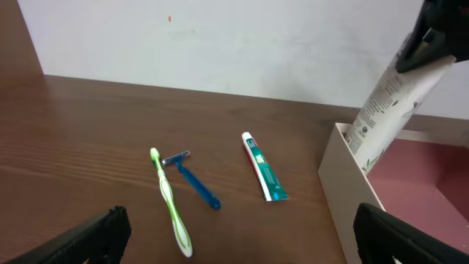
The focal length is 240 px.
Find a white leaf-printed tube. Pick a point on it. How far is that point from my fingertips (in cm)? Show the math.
Where the fingertips would meet: pixel (234, 216), depth ≈ 9.5 cm
White leaf-printed tube: pixel (401, 90), depth ≈ 24.3 cm
Forward = object depth - fingertip depth = 24.3 - 9.5 = 14.8 cm
Right of the fingertips ≈ 17.1 cm
Down from the fingertips ≈ -7.7 cm
Total distance = √(forward² + right² + down²) = √(14.8² + 17.1² + (-7.7)²) = 23.9 cm
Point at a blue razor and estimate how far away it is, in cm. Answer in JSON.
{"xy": [174, 160], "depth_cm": 36.9}
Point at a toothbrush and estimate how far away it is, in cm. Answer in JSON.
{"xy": [181, 235], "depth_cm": 25.4}
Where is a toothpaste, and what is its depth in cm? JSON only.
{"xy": [274, 193], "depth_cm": 32.1}
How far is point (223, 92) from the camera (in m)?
0.62
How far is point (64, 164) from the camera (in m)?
0.35
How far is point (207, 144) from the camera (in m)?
0.42
